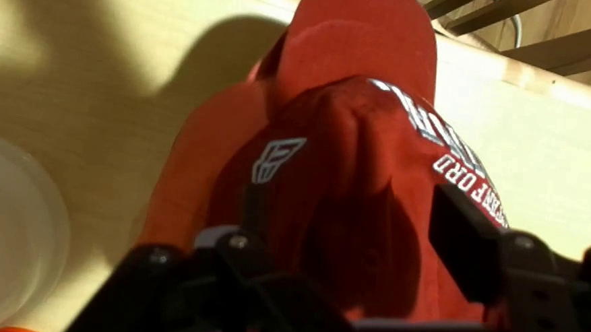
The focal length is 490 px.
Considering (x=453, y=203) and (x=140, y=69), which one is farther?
(x=140, y=69)

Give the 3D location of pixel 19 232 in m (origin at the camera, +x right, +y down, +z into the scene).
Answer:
(-0.239, 0.058, 0.413)

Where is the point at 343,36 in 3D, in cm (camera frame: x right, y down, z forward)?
(2.3, -6.5, 24.8)

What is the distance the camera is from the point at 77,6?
0.436 m

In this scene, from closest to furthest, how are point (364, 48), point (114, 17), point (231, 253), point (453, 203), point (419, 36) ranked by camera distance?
point (231, 253)
point (453, 203)
point (364, 48)
point (419, 36)
point (114, 17)

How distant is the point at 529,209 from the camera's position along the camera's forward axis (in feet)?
1.783

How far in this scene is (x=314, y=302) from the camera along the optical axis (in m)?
0.094

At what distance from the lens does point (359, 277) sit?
0.166 m

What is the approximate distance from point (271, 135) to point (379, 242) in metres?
0.059

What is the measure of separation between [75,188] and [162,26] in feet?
0.579

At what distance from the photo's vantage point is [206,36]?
0.457 m

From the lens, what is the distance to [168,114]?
18.35 inches

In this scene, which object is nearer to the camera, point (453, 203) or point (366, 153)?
point (453, 203)

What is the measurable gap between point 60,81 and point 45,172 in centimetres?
8.7

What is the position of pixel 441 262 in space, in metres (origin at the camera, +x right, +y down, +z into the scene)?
(0.048, 0.032, 0.170)

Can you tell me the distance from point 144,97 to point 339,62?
275 mm

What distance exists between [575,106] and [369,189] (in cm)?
44.2

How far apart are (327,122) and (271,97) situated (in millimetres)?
45

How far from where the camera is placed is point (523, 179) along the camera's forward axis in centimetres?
53.5

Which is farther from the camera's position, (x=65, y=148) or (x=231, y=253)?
(x=65, y=148)

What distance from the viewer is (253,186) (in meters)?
0.160

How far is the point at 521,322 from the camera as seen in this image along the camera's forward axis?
0.091m

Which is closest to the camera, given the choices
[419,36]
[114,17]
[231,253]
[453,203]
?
[231,253]
